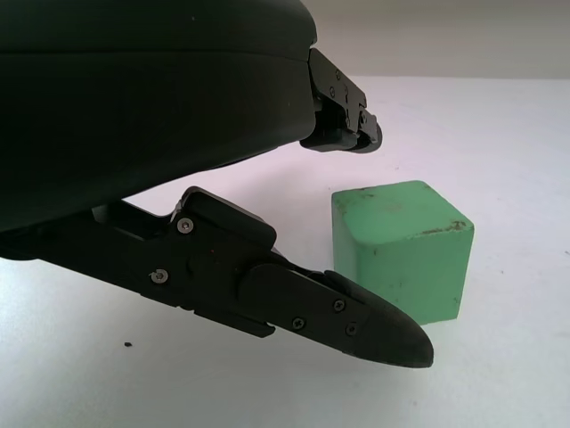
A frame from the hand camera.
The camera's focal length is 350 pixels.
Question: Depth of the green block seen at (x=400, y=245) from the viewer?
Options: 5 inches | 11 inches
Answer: 5 inches

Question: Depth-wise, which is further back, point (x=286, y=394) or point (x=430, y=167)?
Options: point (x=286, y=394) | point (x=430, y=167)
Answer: point (x=430, y=167)

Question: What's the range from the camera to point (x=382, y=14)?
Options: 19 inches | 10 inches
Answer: 19 inches

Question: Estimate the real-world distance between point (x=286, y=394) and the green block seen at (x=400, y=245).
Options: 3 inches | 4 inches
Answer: 3 inches

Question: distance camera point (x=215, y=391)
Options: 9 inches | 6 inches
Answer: 6 inches

